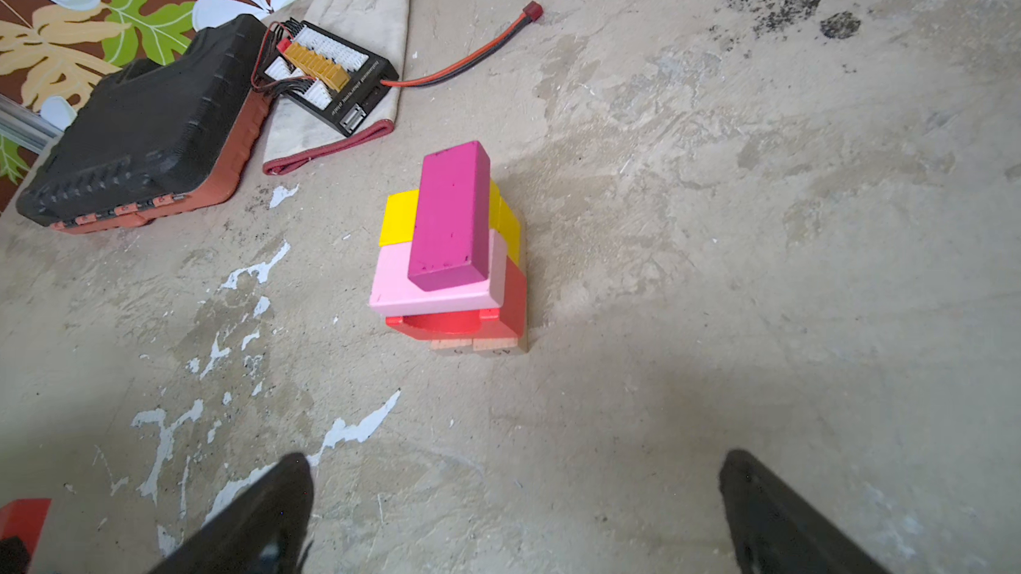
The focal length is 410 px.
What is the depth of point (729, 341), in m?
0.180
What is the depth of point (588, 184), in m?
0.241
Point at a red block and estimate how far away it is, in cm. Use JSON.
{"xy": [496, 322], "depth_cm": 18.0}
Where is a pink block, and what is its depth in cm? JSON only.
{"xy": [447, 258], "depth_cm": 15.9}
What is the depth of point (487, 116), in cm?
29.9
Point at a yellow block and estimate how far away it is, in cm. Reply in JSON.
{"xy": [398, 225], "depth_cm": 20.2}
